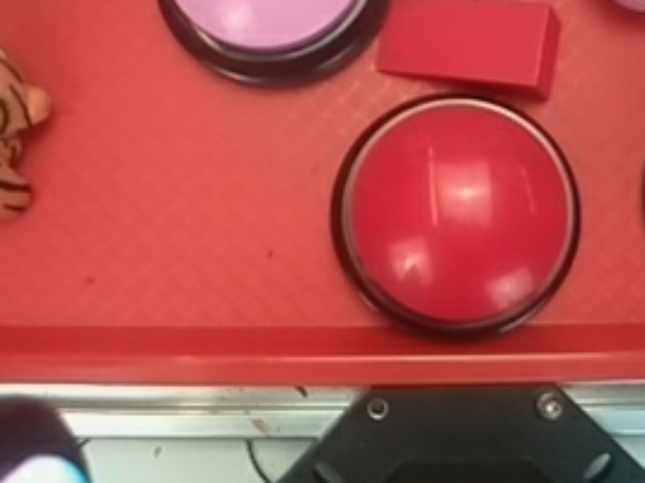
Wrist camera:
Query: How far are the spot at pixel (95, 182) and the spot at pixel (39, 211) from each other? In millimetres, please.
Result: 23 millimetres
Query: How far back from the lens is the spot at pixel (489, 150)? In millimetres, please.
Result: 252 millimetres
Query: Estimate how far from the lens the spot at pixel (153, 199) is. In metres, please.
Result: 0.297 metres
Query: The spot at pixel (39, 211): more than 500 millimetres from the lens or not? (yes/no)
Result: No
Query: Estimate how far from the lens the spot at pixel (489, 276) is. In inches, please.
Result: 10.1 inches
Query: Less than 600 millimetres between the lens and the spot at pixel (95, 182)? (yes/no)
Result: Yes
